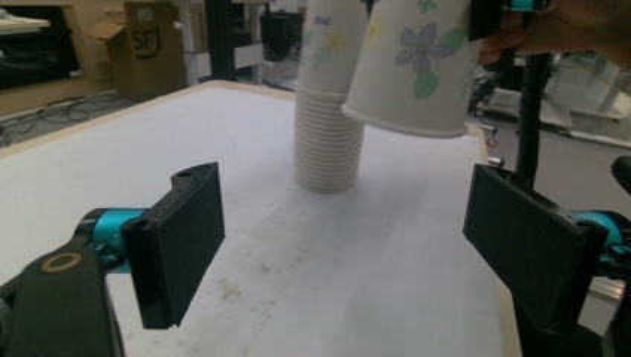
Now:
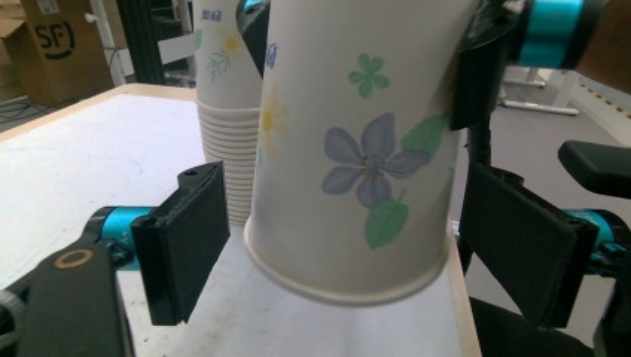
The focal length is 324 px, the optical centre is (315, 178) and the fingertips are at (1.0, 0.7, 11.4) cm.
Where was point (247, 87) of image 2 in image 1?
[342, 76]
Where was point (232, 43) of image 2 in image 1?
[335, 42]
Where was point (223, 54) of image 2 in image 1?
[327, 50]
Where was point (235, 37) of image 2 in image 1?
[338, 38]
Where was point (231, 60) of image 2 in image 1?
[332, 55]
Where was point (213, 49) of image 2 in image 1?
[319, 46]
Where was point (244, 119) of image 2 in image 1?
[336, 102]
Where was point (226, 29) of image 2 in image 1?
[332, 31]
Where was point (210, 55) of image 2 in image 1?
[315, 51]
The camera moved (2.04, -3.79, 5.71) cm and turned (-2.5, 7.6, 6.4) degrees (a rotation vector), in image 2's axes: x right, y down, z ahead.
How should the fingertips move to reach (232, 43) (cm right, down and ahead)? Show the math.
In image 1: (335, 42)
Lens distortion: small
Without the rotation = (335, 42) rotated by (2.5, -7.6, -6.4) degrees = (276, 26)
Parallax in x = 276 − 232 = 44 px
Pixels from centre = 276 − 315 = -39 px
Depth = (focal length × move right − pixels from centre × move ahead) ÷ parallax = (324 × 2.04 − (-39) × 5.71) ÷ 44 = (660.96 − (-222.69)) ÷ 44 = 883.65 ÷ 44 = 20.1 cm
Right of the camera = (x − centre x) × depth ÷ focal length = (232 − 315) × 20.1 ÷ 324 = -5.1 cm
Down from the camera = (y − centre y) × depth ÷ focal length = (43 − 178) × 20.1 ÷ 324 = -8.4 cm
Offset = (right, down, depth) − fingertips = (-5.1, -8.4, 20.1) − (1.0, 0.7, 11.4) = (-6.1, -9.1, 8.7) cm
If I closed now, would that point be between the fingertips? no
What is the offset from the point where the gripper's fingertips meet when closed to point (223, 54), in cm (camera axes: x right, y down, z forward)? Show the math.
In image 1: (327, 50)
Lens distortion: small
Without the rotation = (327, 50) rotated by (2.5, -7.6, -6.4) degrees = (268, 34)
Parallax in x = 268 − 223 = 45 px
Pixels from centre = 268 − 315 = -47 px
Depth = (focal length × move right − pixels from centre × move ahead) ÷ parallax = (324 × 2.04 − (-47) × 5.71) ÷ 45 = (660.96 − (-268.37)) ÷ 45 = 929.33 ÷ 45 = 20.7 cm
Right of the camera = (x − centre x) × depth ÷ focal length = (223 − 315) × 20.7 ÷ 324 = -5.9 cm
Down from the camera = (y − centre y) × depth ÷ focal length = (54 − 178) × 20.7 ÷ 324 = -7.9 cm
Offset = (right, down, depth) − fingertips = (-5.9, -7.9, 20.7) − (1.0, 0.7, 11.4) = (-6.9, -8.6, 9.3) cm
If I closed now, would that point be between the fingertips? no
